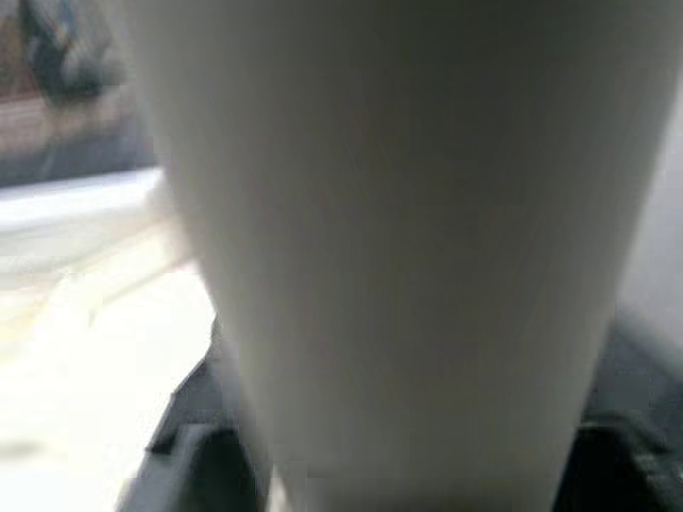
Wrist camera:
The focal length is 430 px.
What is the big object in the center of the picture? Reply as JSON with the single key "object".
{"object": "plain whitish-grey tapered object, like a cup or tube"}
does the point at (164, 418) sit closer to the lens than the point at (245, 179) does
No.
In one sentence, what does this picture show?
It shows a blurry close-up of a plain, pale tapered object that blocks most of the view, with a bright surface to the left and dark shapes along the bottom.
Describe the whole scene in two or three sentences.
A smooth, pale grey or white tapered object, like a cup or tube, fills the middle of the view and narrows toward the bottom. To its left is a very bright, overexposed surface, with a blurry dark and brownish background above it. Dark shapes, probably parts of the gripper, show at the bottom on both sides of the object.
